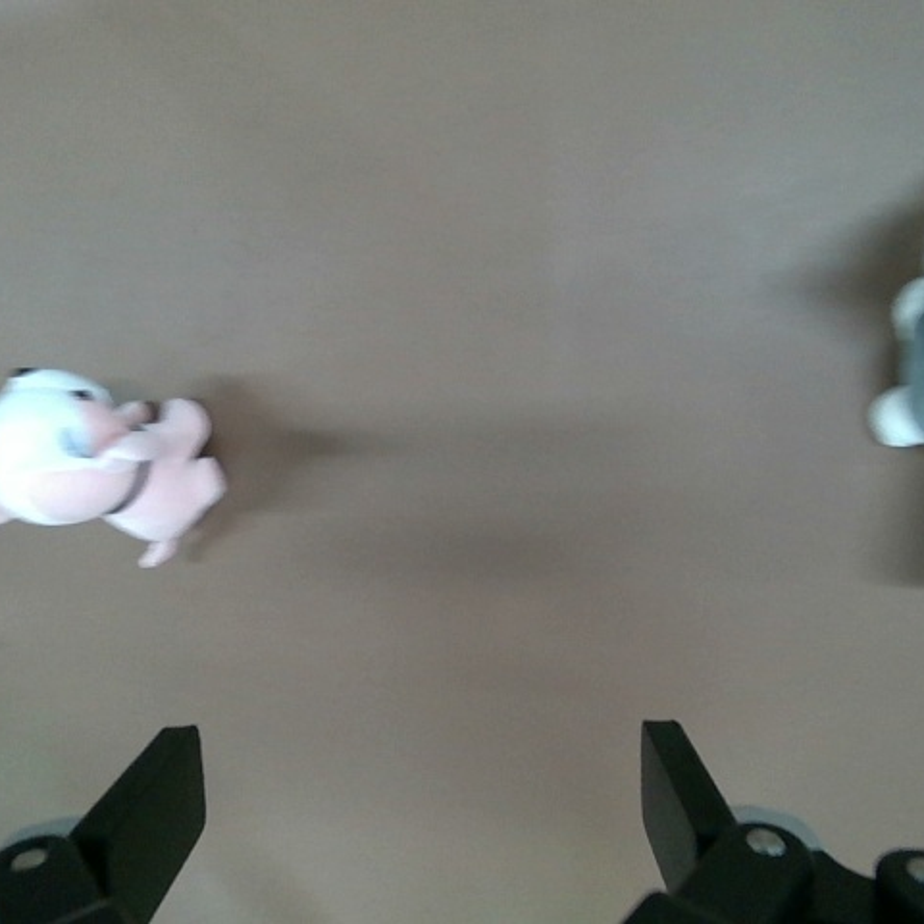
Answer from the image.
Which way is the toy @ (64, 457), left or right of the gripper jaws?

left

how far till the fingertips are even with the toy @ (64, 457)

~13.7 in

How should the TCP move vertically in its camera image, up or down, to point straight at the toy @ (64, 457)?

up

